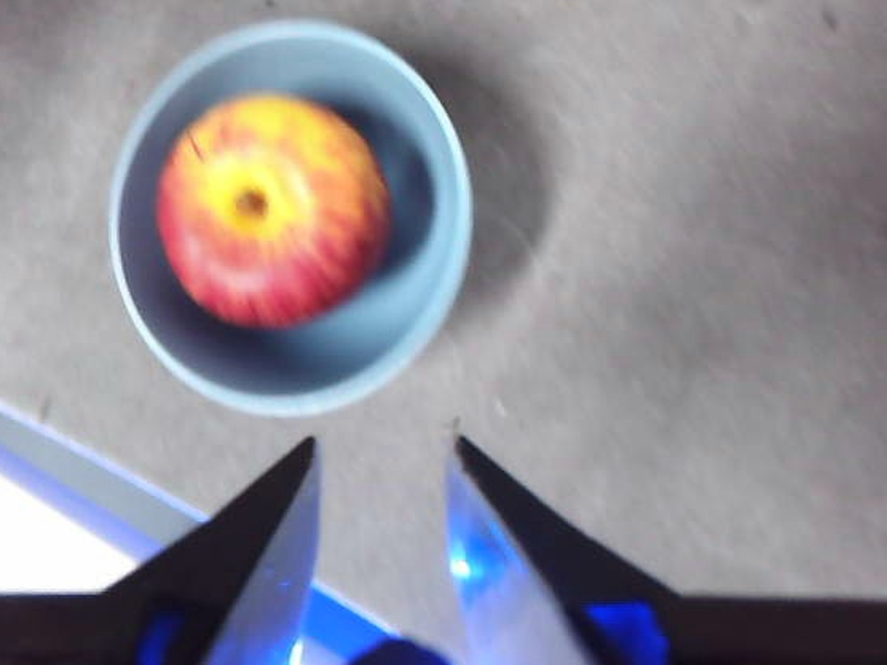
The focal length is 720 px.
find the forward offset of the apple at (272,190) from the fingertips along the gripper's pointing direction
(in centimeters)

Around 10.3 cm

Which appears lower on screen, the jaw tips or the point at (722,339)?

The jaw tips

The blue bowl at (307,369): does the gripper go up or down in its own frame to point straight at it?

Down

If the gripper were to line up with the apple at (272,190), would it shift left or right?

Left

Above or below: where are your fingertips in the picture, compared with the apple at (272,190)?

Below

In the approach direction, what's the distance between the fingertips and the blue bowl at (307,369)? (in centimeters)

Around 11.1 cm

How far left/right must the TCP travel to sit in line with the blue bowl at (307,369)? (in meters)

0.028 m left

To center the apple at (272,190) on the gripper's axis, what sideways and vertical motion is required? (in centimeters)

3.5 cm left, then 2.9 cm up

